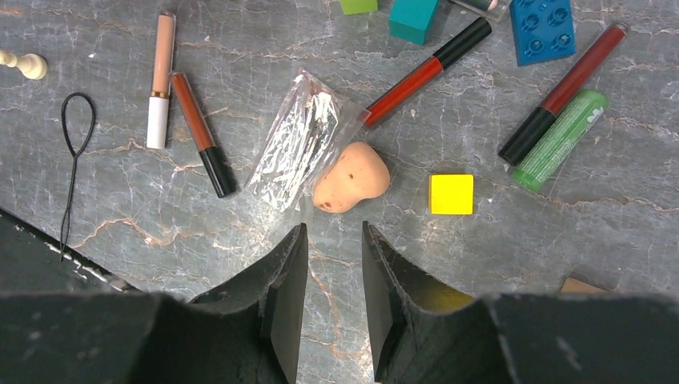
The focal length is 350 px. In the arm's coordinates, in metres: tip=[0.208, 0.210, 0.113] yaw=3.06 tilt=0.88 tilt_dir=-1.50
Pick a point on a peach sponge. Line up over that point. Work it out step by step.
Peach sponge: at (351, 178)
Where the gripper would land: (362, 213)
Error right in the image ≈ -0.002 m
Error up in the image ≈ 0.025 m
Image right, in the arm's axes = (cos(yaw), sin(yaw)) = (cos(3.06), sin(3.06)) = (-0.997, 0.082)
Image up, in the arm's axes = (-sin(yaw), cos(yaw)) = (-0.082, -0.997)
Move = error right × image right + error up × image up = -0.002 × (-0.997, 0.082) + 0.025 × (-0.082, -0.997) = (0.000, -0.025) m
Goal = tip + move = (0.208, 0.210) + (0.000, -0.025) = (0.208, 0.185) m
Distance to move = √(0.000² + (-0.025)²) = 0.025 m
Lined up before moving (within 0.02 m)? 0.025 ≥ 0.02, so no
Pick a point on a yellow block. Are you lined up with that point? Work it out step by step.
Yellow block: at (451, 194)
Where the gripper would land: (362, 213)
Error right in the image ≈ 0.059 m
Error up in the image ≈ 0.015 m
Image right, in the arm's axes = (cos(yaw), sin(yaw)) = (cos(3.06), sin(3.06)) = (-0.997, 0.082)
Image up, in the arm's axes = (-sin(yaw), cos(yaw)) = (-0.082, -0.997)
Move = error right × image right + error up × image up = 0.059 × (-0.997, 0.082) + 0.015 × (-0.082, -0.997) = (-0.060, -0.010) m
Goal = tip + move = (0.208, 0.210) + (-0.060, -0.010) = (0.148, 0.200) m
Distance to move = √((-0.060)² + (-0.010)²) = 0.061 m
Lined up (within 0.02 m)? 0.061 ≥ 0.02, so no
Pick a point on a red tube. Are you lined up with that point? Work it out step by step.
Red tube: at (424, 71)
Where the gripper would land: (362, 213)
Error right in the image ≈ 0.043 m
Error up in the image ≈ 0.096 m
Image right, in the arm's axes = (cos(yaw), sin(yaw)) = (cos(3.06), sin(3.06)) = (-0.997, 0.082)
Image up, in the arm's axes = (-sin(yaw), cos(yaw)) = (-0.082, -0.997)
Move = error right × image right + error up × image up = 0.043 × (-0.997, 0.082) + 0.096 × (-0.082, -0.997) = (-0.051, -0.092) m
Goal = tip + move = (0.208, 0.210) + (-0.051, -0.092) = (0.157, 0.118) m
Distance to move = √((-0.051)² + (-0.092)²) = 0.105 m
Lined up (within 0.02 m)? 0.105 ≥ 0.02, so no
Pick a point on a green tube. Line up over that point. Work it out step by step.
Green tube: at (560, 140)
Where the gripper would land: (362, 213)
Error right in the image ≈ 0.124 m
Error up in the image ≈ 0.048 m
Image right, in the arm's axes = (cos(yaw), sin(yaw)) = (cos(3.06), sin(3.06)) = (-0.997, 0.082)
Image up, in the arm's axes = (-sin(yaw), cos(yaw)) = (-0.082, -0.997)
Move = error right × image right + error up × image up = 0.124 × (-0.997, 0.082) + 0.048 × (-0.082, -0.997) = (-0.128, -0.038) m
Goal = tip + move = (0.208, 0.210) + (-0.128, -0.038) = (0.080, 0.172) m
Distance to move = √((-0.128)² + (-0.038)²) = 0.134 m
Lined up before moving (within 0.02 m)? 0.134 ≥ 0.02, so no
